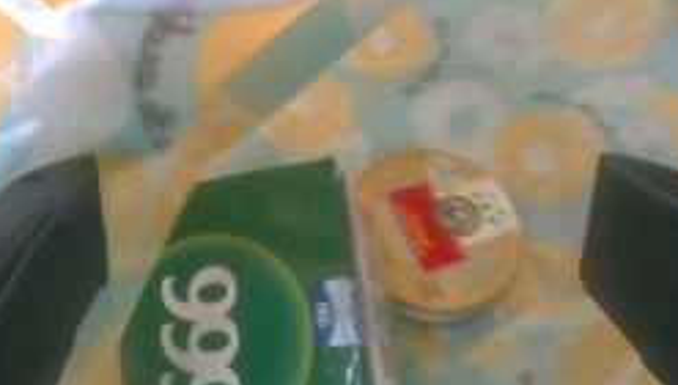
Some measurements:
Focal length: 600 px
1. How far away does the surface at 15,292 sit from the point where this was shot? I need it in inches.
About 2.4 in.
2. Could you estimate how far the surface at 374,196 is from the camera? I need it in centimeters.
Close to 24.8 cm.
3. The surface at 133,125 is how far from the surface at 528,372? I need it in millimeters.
My estimate is 191 mm.
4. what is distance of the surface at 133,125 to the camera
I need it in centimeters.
8.8 cm or so.
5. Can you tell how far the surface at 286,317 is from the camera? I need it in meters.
It's 0.135 m away.
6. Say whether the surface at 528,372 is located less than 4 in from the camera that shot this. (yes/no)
no
